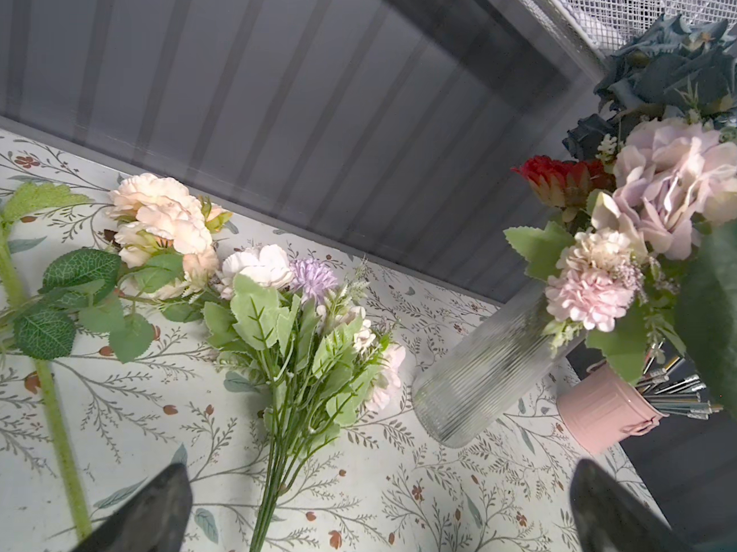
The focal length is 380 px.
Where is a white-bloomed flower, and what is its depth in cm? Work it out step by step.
Pixel: (262, 265)
Endpoints: (219, 278), (289, 262)
Apparent span = sqrt((289 - 219)^2 + (278 - 262)^2) = 72 px
True span: about 5.4 cm
Depth = focal length * true span / apparent span = 380 * 5.4 / 72 = 28.5 cm
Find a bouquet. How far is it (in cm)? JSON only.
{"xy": [725, 241], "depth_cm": 18.6}
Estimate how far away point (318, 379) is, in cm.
30.4
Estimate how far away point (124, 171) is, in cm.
40.9
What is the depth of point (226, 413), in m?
0.301
